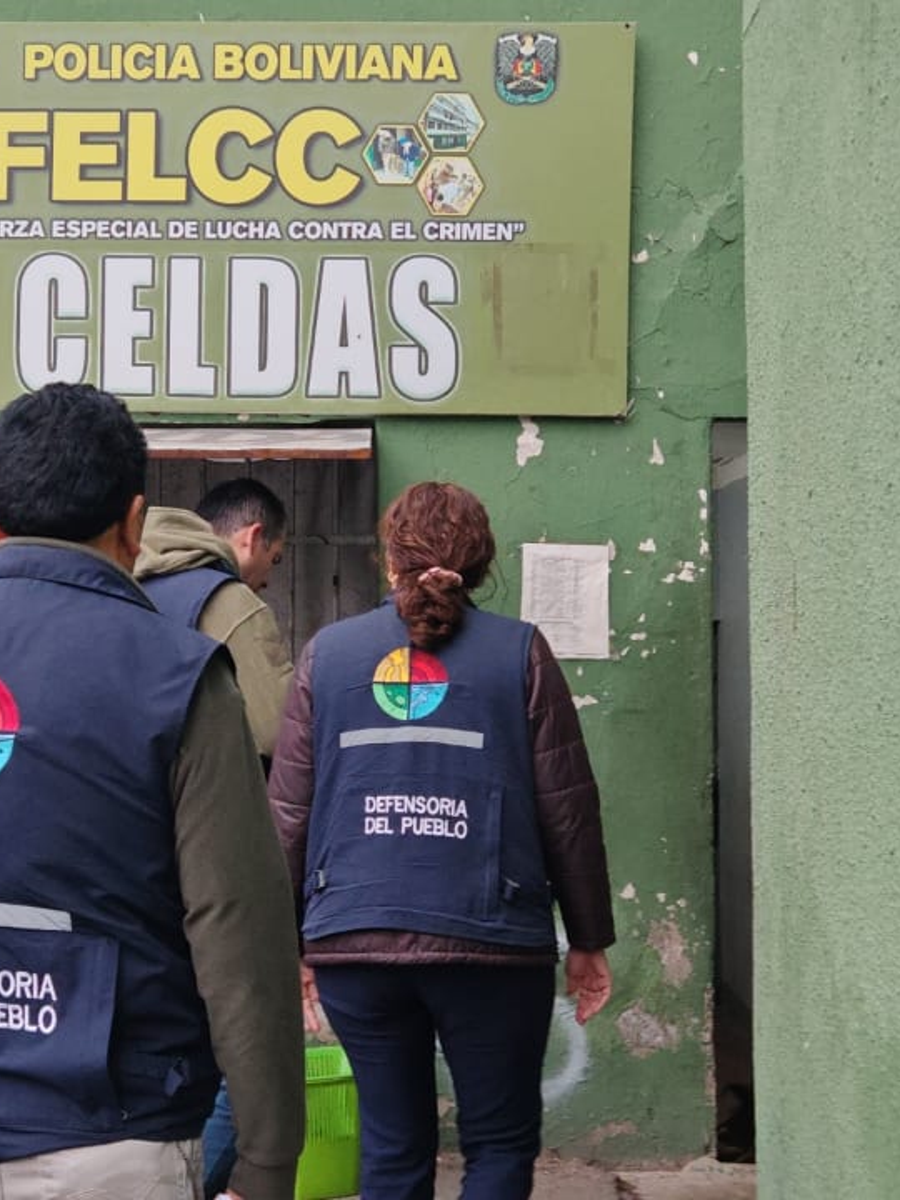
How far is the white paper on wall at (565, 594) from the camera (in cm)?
535.9
